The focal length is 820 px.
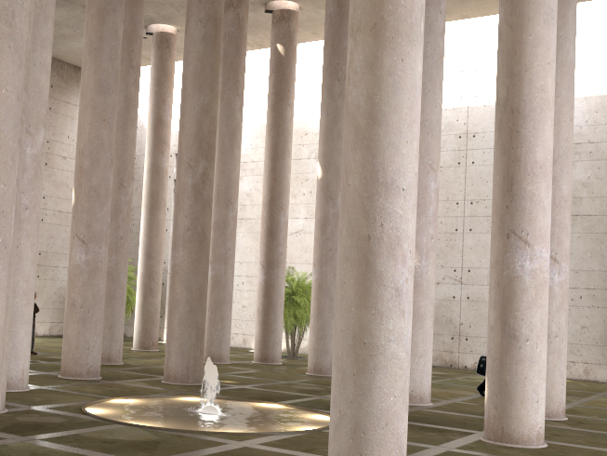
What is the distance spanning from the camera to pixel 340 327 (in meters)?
8.47

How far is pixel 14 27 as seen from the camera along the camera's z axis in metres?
8.12

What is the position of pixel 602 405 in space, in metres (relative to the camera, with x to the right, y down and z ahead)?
(6.21, 3.69, 17.64)

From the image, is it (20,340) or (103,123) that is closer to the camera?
(20,340)

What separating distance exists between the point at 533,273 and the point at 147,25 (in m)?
18.7

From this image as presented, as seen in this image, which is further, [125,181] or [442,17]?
[125,181]

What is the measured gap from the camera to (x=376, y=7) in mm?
8601

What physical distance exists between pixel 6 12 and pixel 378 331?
4.88m

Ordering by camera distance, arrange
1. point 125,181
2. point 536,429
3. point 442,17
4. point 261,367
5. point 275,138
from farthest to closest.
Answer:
point 275,138 > point 261,367 > point 125,181 > point 442,17 > point 536,429

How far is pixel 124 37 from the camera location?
67.7 feet

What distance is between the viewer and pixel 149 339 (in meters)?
25.8

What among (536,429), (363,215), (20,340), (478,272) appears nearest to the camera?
(363,215)

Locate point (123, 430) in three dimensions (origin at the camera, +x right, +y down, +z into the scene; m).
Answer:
(-2.33, 2.61, 10.45)

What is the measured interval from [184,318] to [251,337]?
13320 mm

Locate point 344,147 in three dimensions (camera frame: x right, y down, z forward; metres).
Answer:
(0.42, -0.84, 8.74)

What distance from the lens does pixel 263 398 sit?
48.9ft

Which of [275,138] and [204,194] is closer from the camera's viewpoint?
[204,194]

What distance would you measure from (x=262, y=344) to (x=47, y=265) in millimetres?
11107

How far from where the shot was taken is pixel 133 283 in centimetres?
3087

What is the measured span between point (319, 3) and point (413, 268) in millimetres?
17177

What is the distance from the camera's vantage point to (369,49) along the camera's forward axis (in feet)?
28.1

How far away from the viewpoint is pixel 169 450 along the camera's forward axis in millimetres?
9279

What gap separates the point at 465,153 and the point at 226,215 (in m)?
8.36
